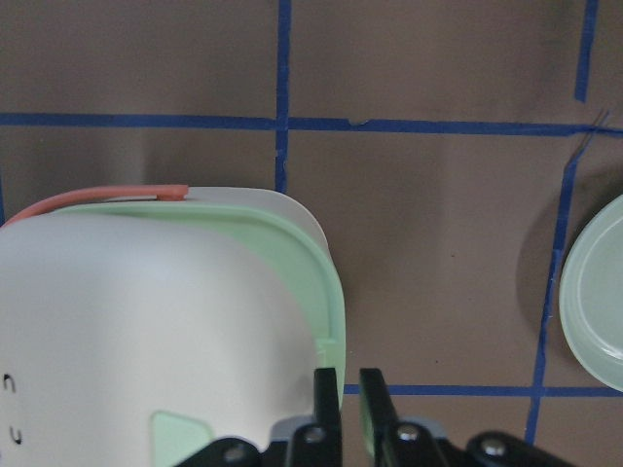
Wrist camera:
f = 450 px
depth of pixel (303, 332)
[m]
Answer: 0.205
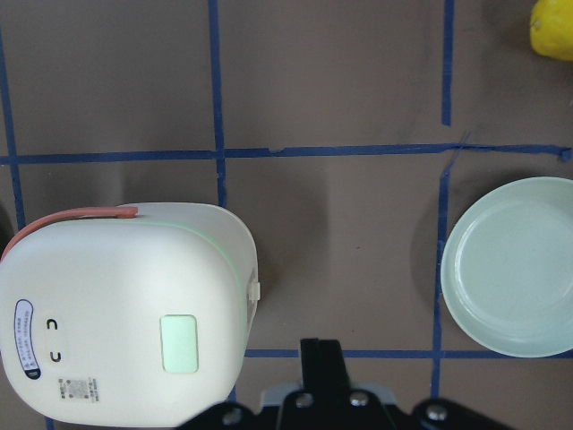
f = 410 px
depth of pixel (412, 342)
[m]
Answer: 0.486
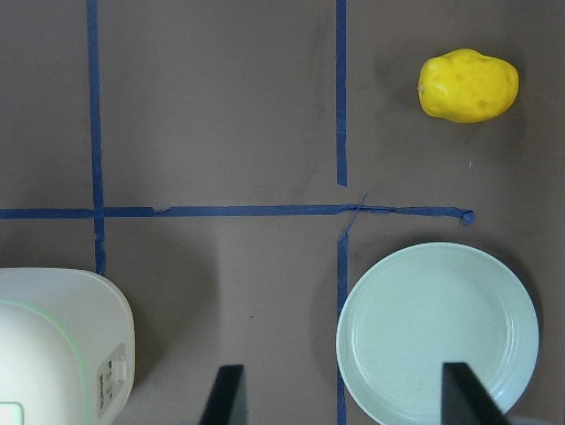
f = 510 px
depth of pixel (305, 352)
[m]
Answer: 0.532
